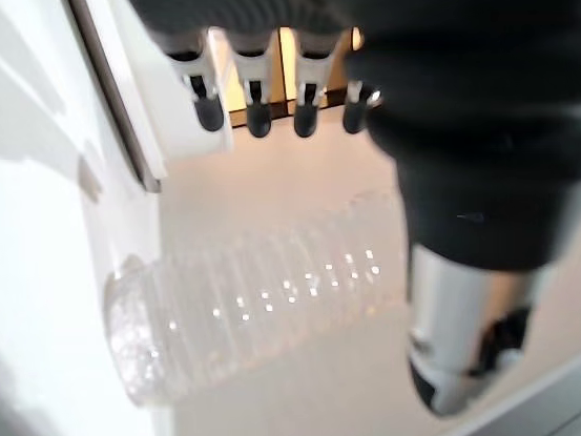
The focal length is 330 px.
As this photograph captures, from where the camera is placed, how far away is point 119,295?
0.450 ft

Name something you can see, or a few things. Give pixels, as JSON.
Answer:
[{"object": "ribbed bottle", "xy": [257, 305]}]

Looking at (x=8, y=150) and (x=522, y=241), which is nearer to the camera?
(x=522, y=241)

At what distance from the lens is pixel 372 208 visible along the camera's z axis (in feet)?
0.533

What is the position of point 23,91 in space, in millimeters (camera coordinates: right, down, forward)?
(-91, -43, 116)

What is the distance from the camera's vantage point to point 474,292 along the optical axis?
0.064 m

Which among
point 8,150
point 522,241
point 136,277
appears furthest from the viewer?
point 136,277

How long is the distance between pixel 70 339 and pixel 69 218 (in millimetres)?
48

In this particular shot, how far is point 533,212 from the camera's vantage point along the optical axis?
54 mm

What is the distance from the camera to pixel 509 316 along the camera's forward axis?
0.066m

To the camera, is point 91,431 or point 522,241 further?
point 91,431

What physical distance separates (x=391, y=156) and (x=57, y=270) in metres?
0.107

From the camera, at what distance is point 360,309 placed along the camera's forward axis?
0.152 meters

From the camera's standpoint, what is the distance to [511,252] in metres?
0.058

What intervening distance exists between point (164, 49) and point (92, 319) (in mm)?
102

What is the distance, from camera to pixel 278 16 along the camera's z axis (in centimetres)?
7.6

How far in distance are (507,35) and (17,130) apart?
5.04 inches

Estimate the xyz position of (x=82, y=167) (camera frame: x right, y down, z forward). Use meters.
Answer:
(-0.101, -0.024, 0.163)
